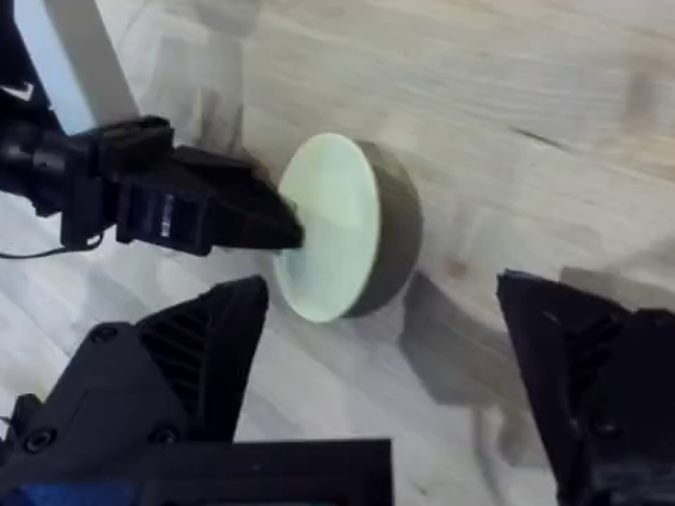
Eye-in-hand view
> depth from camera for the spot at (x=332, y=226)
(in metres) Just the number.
0.312
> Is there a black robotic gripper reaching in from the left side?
Yes, a black gripper comes in from the left.
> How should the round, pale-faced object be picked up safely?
Grip it gently by its rim or side and lift it steadily so it doesn't slip or tip.
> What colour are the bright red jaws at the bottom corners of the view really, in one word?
Black
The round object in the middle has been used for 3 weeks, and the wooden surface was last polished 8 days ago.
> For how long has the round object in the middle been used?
3 weeks
